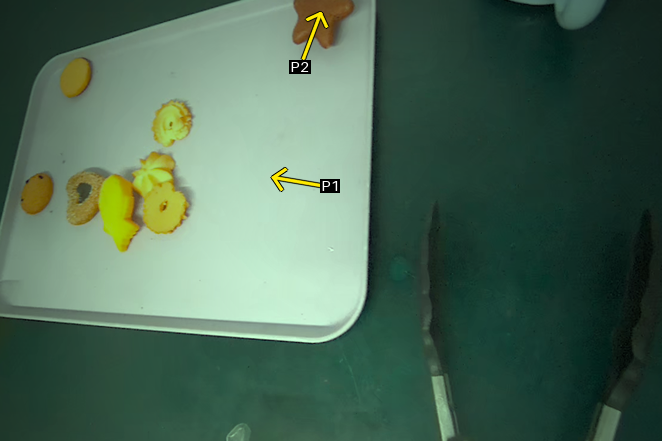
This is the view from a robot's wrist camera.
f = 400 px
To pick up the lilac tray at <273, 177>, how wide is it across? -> 28.2 centimeters
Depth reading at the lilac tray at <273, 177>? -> 31.5 centimeters
